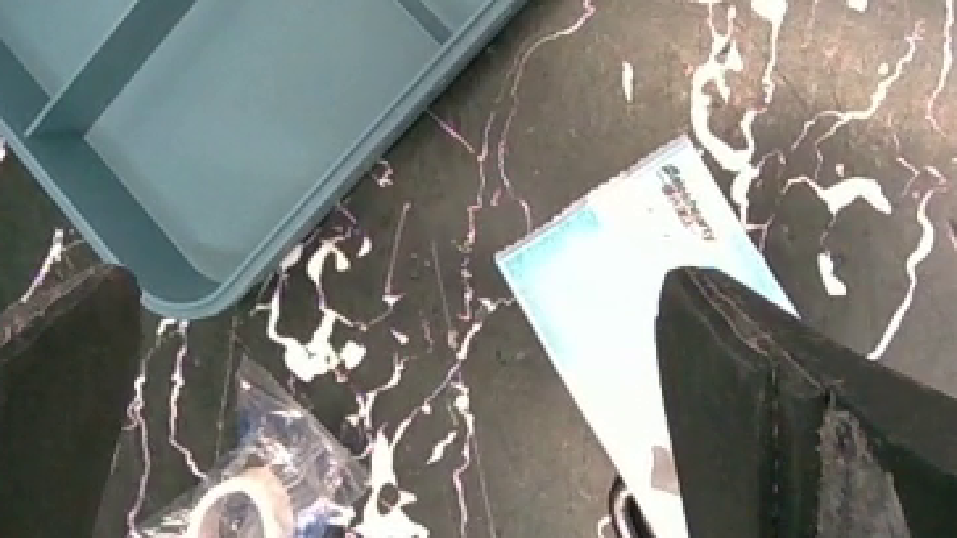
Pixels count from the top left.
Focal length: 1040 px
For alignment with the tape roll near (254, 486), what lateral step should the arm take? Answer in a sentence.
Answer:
The left/right displacement of the tape roll near (254, 486) relative to the tool tip is 1.8 inches to the left.
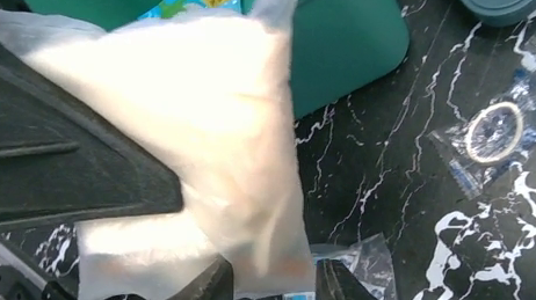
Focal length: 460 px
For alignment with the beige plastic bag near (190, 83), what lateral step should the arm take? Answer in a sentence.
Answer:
The left/right displacement of the beige plastic bag near (190, 83) relative to the tool tip is 0.8 inches to the left.
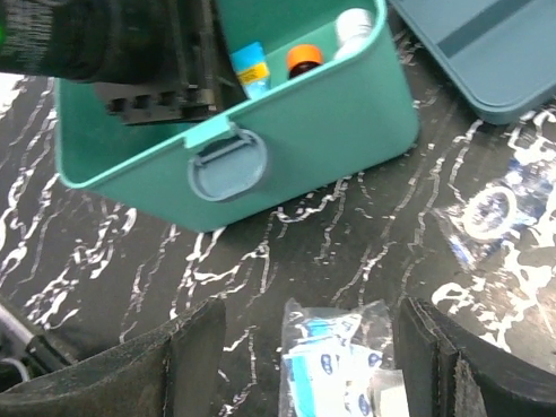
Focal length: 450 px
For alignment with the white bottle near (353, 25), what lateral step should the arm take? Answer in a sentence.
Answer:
The left/right displacement of the white bottle near (353, 25) relative to the tool tip is 1.0 inches to the right.
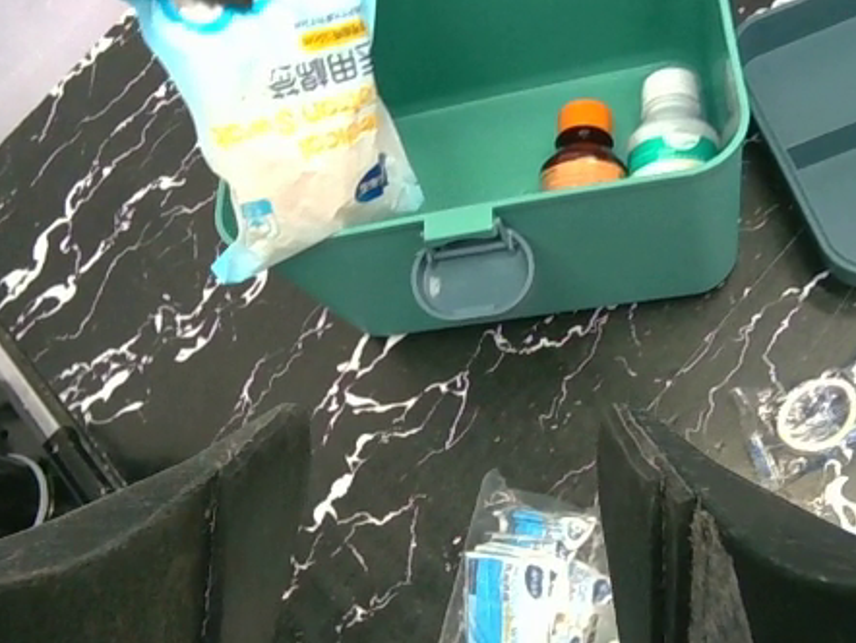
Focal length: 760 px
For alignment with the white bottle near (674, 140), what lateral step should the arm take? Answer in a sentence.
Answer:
The left/right displacement of the white bottle near (674, 140) relative to the tool tip is 3.8 inches to the right.
